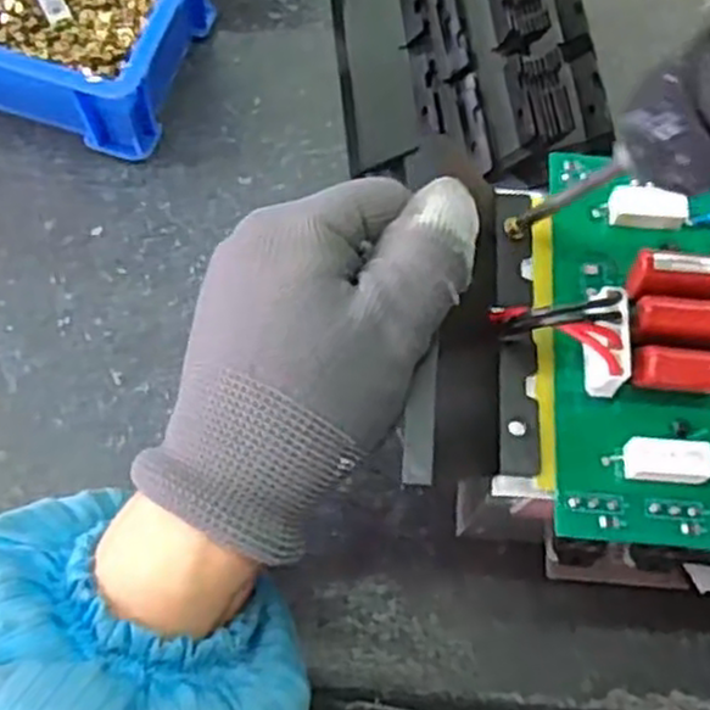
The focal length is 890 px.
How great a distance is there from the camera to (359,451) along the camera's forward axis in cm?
24.3

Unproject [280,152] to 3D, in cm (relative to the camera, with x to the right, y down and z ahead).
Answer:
(-3.4, -9.3, 40.4)

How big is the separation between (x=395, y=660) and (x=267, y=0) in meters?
0.312

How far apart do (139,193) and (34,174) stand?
0.049 m

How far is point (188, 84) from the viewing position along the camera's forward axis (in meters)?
0.416

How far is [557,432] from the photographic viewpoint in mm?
264

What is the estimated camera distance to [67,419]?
357 millimetres

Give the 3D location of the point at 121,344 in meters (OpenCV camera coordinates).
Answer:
(-0.096, -0.005, 0.369)

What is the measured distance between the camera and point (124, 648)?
0.235m

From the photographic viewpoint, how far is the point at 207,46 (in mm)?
423

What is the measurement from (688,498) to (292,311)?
0.410 ft

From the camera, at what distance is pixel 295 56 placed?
0.424 meters

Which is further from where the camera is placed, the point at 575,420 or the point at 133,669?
the point at 575,420

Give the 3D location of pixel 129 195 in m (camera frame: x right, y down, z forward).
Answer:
(-0.100, -0.071, 0.393)

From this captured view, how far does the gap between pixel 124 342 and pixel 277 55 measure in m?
0.161

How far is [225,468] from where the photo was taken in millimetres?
236

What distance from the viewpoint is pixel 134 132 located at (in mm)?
386

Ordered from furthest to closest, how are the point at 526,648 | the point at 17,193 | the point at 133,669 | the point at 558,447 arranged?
1. the point at 17,193
2. the point at 526,648
3. the point at 558,447
4. the point at 133,669

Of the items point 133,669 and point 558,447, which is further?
point 558,447

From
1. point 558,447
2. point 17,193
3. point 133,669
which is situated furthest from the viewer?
point 17,193

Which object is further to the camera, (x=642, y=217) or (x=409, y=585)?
(x=409, y=585)

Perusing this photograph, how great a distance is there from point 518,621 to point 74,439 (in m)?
0.184

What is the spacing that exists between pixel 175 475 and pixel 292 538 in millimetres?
35
